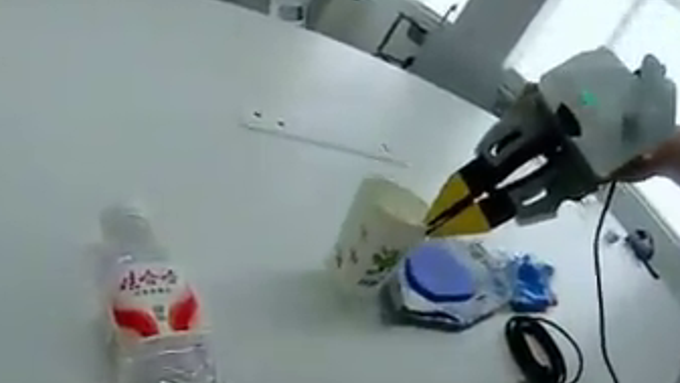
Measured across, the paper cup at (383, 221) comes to 53 millimeters.
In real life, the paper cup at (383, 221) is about 94 millimeters long.
